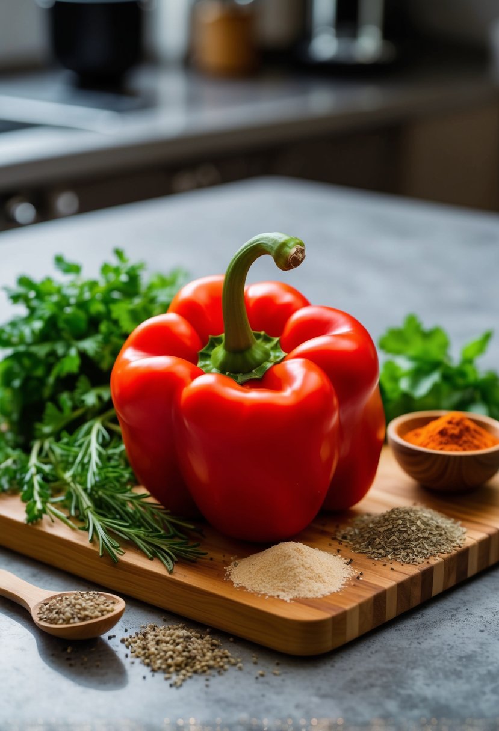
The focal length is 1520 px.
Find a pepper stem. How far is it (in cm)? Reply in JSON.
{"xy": [235, 306], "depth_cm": 52.8}
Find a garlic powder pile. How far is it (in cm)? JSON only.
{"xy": [291, 571], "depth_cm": 50.9}
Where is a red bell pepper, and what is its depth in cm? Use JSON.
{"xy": [251, 400], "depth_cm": 51.6}
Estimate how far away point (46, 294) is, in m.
0.622
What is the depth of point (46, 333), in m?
0.614
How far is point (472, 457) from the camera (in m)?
0.562
